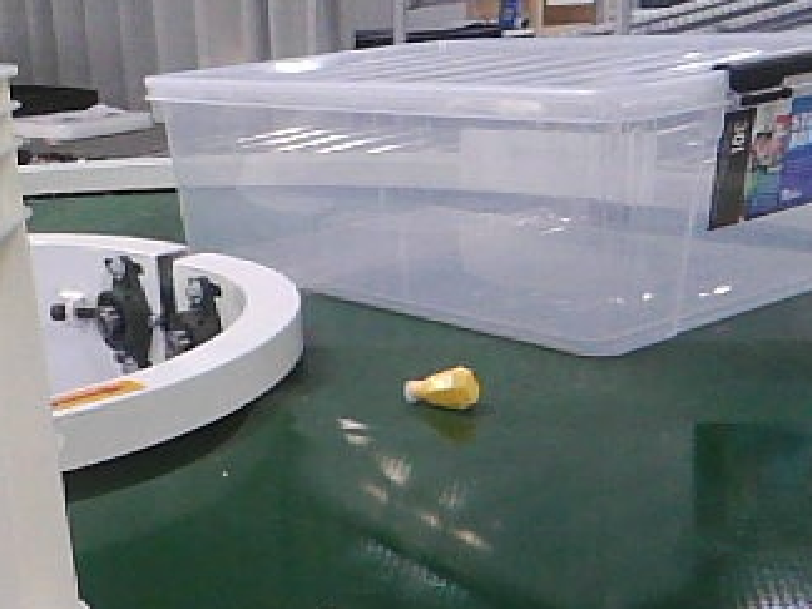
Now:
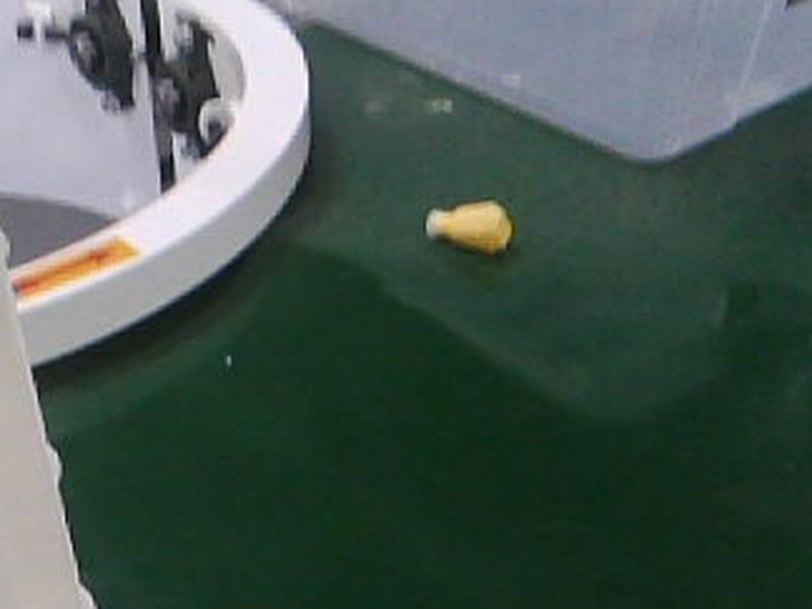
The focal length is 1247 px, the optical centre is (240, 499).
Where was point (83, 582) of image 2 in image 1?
[82, 598]
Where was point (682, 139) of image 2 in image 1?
[631, 343]
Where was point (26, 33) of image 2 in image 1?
[59, 315]
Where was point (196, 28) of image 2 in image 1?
[205, 283]
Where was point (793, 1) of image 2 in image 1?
[711, 230]
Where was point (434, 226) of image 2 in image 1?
[411, 391]
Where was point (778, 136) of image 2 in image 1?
[715, 340]
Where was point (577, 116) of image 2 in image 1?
[538, 332]
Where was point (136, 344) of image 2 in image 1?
[141, 467]
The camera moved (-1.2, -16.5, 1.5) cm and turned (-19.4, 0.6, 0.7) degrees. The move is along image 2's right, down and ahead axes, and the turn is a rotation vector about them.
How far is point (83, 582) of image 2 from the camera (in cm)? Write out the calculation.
Match in image 1: (82, 598)
Lens distortion: small
Without the rotation = (82, 598) rotated by (19.4, -0.6, -0.7) degrees = (62, 170)
Shift in y = 170 - 582 = -412 px
Pixels from centre = 170 - 499 = -329 px
Depth = (focal length * move down - pixels from centre * move ahead) / shift = (1247 * (-16.5) - (-329) * 1.5) / (-412) = (-20575.5 - (-493.5)) / (-412) = -20082 / (-412) = 48.7 cm
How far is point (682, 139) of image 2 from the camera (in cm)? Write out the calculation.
Match in image 1: (631, 343)
Lens distortion: small
Without the rotation = (631, 343) rotated by (19.4, -0.6, -0.7) degrees = (654, -128)
Shift in y = -128 - 139 = -267 px
Pixels from centre = -128 - 499 = -627 px
Depth = (focal length * move down - pixels from centre * move ahead) / shift = (1247 * (-16.5) - (-627) * 1.5) / (-267) = (-20575.5 - (-940.5)) / (-267) = -19635 / (-267) = 73.5 cm
